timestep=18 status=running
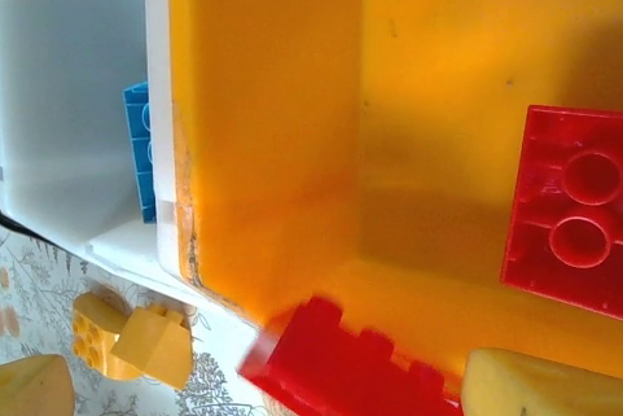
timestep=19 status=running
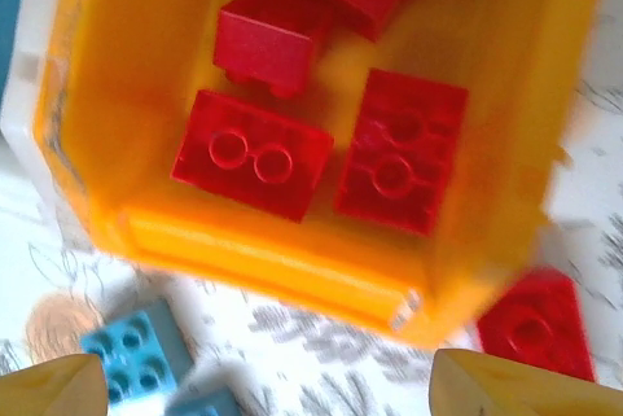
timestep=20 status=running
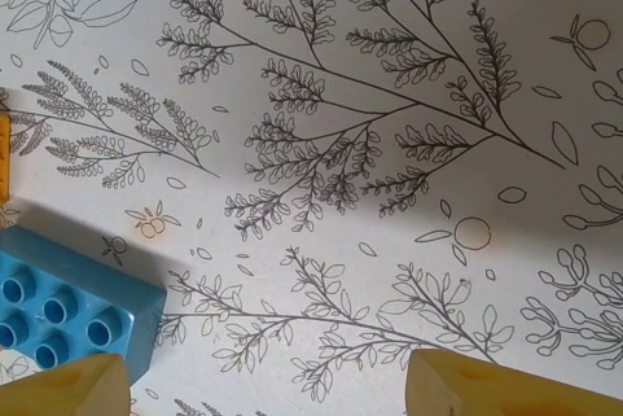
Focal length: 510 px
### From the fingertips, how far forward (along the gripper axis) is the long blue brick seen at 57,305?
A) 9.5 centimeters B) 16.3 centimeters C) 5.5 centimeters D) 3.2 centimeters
C) 5.5 centimeters

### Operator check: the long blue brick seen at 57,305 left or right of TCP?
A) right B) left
B) left

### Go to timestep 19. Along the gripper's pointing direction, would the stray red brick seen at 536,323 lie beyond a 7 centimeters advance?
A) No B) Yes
A) No

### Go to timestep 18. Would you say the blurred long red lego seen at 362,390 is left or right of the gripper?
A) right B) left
A) right

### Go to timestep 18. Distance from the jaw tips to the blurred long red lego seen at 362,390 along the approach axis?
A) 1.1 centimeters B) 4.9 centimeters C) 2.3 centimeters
C) 2.3 centimeters

